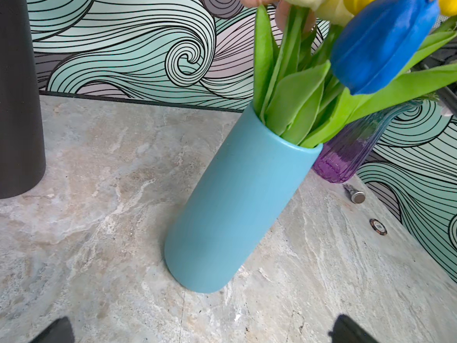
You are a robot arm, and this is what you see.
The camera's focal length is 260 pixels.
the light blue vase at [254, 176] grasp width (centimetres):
8.2
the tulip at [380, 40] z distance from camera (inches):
4.5
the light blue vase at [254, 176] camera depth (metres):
0.220
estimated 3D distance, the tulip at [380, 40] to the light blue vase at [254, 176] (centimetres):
12.4
